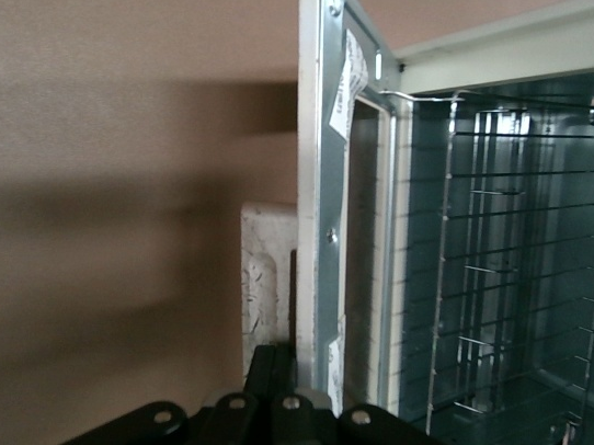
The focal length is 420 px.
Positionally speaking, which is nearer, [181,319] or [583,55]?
[583,55]

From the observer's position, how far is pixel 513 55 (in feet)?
0.619

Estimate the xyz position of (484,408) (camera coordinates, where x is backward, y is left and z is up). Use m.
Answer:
(-0.371, -0.167, -0.165)

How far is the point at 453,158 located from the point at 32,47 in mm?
266

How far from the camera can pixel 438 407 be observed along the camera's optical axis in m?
0.350

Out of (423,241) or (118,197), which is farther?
(423,241)

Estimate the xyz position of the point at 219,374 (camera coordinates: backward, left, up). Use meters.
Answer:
(-0.288, 0.052, -0.103)

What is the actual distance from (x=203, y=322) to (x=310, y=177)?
7.03 inches

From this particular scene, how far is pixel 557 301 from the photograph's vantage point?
387 mm

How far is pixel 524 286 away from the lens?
0.378m

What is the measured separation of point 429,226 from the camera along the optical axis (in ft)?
0.977

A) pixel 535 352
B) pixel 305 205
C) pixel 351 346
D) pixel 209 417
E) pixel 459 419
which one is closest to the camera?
pixel 209 417

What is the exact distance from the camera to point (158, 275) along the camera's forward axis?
0.844 feet

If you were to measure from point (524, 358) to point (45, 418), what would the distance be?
39.0 cm

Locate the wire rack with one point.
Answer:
(512,272)

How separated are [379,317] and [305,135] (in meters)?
0.199

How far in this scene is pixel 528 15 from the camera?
178mm

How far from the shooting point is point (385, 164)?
0.896 feet
